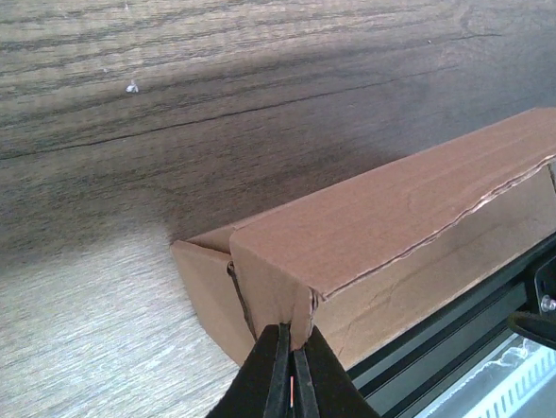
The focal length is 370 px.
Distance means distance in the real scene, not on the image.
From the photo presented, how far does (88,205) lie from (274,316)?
12.2 centimetres

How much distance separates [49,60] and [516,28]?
1.187 ft

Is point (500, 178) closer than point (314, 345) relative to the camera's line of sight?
No

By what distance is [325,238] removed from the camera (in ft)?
0.307

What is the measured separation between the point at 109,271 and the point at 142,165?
2.10 inches

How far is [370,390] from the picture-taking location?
9.96 inches

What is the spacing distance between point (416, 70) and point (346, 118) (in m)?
0.076

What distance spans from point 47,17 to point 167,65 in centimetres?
5.3

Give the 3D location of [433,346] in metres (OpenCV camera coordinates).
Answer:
(0.120, 0.106, 0.280)

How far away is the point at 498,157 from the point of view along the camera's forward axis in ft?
0.418

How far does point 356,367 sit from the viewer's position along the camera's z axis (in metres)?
0.249

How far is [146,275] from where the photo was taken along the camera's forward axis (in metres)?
0.186

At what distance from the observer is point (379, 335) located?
0.836 feet

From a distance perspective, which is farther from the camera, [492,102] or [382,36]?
[492,102]

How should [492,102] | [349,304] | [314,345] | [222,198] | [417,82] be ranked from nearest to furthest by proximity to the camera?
[314,345]
[222,198]
[349,304]
[417,82]
[492,102]

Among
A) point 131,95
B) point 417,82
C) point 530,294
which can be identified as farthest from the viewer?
point 530,294

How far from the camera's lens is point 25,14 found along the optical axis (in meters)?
0.162

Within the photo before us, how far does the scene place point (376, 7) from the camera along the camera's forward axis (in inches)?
9.74

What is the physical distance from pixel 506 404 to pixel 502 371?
34 mm

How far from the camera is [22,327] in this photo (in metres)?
0.164

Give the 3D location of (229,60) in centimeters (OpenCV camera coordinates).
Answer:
(-2.6, -8.1, 20.3)

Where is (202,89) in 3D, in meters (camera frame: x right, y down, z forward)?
(-0.040, -0.063, 0.197)

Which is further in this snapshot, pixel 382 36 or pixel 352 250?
pixel 382 36
